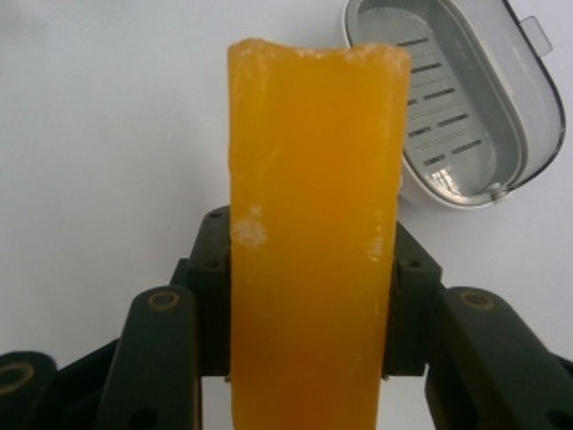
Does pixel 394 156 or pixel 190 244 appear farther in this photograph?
pixel 190 244

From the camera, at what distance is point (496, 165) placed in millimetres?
216

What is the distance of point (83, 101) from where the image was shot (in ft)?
0.722

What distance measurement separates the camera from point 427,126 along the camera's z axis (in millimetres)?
211

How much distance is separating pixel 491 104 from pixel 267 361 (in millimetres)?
204

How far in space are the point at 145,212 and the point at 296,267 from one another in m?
0.166

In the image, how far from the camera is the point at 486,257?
0.791 feet

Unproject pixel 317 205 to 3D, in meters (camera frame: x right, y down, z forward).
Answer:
(0.006, -0.002, 0.071)

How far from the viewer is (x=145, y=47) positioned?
0.230 metres

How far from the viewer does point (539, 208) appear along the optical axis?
9.89 inches

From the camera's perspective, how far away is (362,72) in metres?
0.066

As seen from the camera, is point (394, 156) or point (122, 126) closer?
point (394, 156)

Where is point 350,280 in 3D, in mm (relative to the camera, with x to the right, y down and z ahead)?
(12, 12, 74)

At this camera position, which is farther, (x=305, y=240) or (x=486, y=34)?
(x=486, y=34)

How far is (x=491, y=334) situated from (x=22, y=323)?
223mm

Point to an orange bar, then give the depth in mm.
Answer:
[314,223], 71 mm

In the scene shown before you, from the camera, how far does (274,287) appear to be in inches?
2.90
